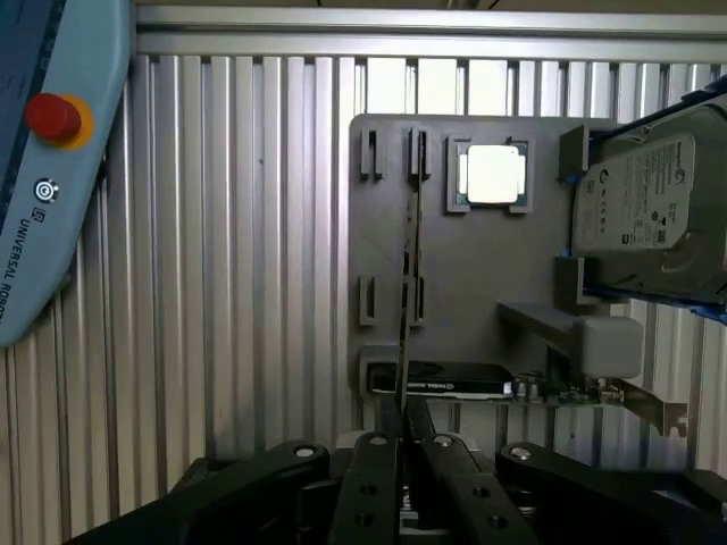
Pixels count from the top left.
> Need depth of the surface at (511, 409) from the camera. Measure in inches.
14.4in
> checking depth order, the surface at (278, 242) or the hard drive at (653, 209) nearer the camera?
The hard drive at (653, 209)
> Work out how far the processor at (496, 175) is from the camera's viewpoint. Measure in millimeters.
330mm
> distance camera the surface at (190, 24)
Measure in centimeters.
34.1cm
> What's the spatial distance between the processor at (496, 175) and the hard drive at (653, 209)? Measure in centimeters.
10.9cm
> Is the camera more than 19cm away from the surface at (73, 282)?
Yes
